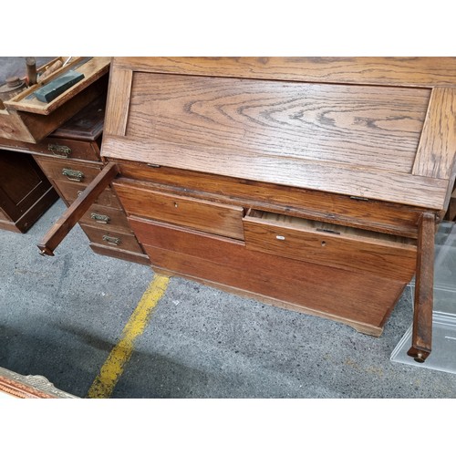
To fit around the desk support slide at (x=423, y=289), the fingers should spread 3.3 centimetres.
From one end to the other, the small drawer at (x=331, y=244) is roughly 46.8 centimetres.
The real-world distance between the small drawer at (x=331, y=244) and the desk support slide at (x=423, y=289) is approximately 32.1 centimetres.
Seen from the camera, the small drawer at (x=331, y=244) lies at a depth of 119.9 centimetres.
